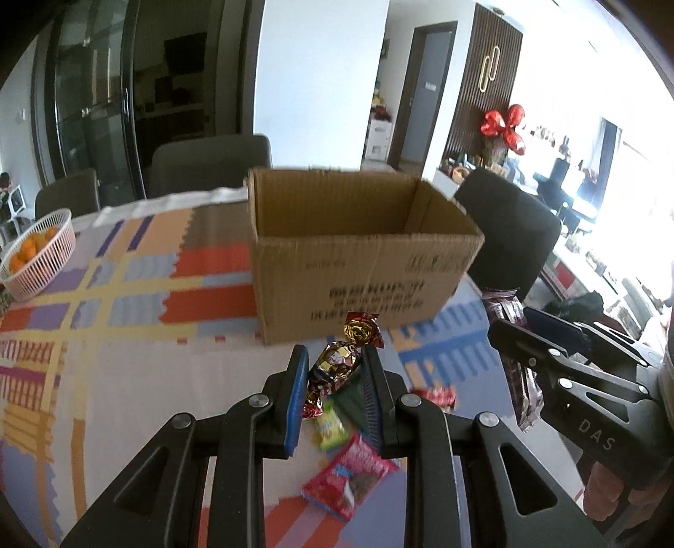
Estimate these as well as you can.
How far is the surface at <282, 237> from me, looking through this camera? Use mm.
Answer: ~351 millimeters.
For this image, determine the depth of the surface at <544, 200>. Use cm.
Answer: ~252.3 centimeters.
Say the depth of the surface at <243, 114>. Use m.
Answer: ~1.012 meters.
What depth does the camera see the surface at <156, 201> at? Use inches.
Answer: ~20.3 inches.
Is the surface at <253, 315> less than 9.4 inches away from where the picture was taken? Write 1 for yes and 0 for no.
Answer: 0
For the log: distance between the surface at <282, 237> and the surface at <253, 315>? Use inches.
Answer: ~4.5 inches.
